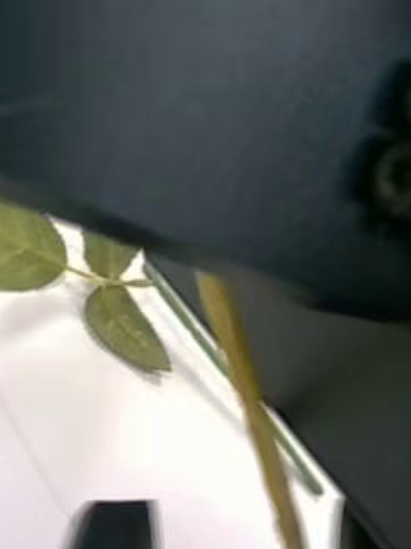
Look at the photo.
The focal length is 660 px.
Find a loose leaf sprig. Give the pixel, then the depth in centimetres. -> <9, 242>, 30.7 cm
